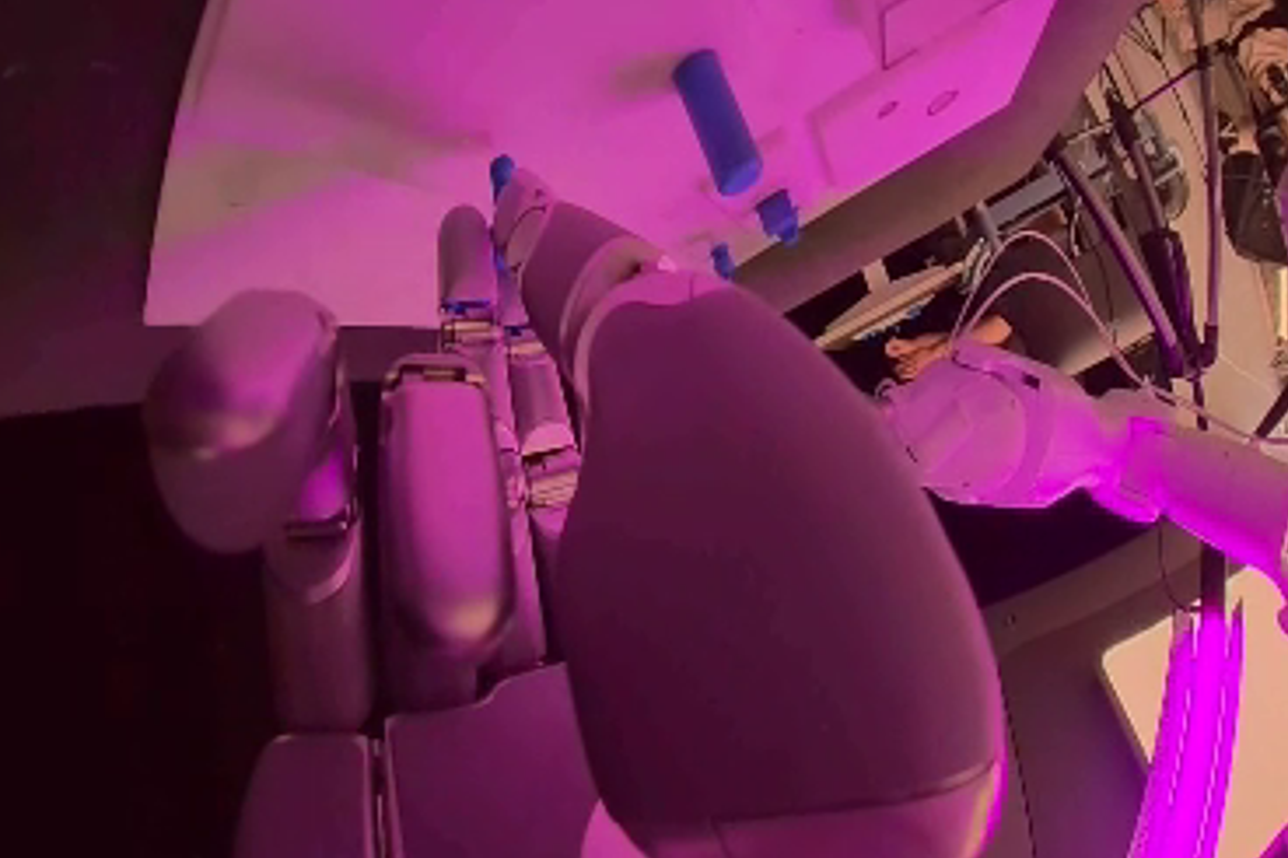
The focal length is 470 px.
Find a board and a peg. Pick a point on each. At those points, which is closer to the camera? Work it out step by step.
Board: at (502, 1), depth ≈ 11.0 cm
Peg: at (722, 117), depth ≈ 13.7 cm
Depths: 11.0 < 13.7
Closer to the camera: board
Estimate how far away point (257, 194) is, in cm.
12.6
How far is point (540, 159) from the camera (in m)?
0.181
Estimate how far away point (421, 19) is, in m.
0.105
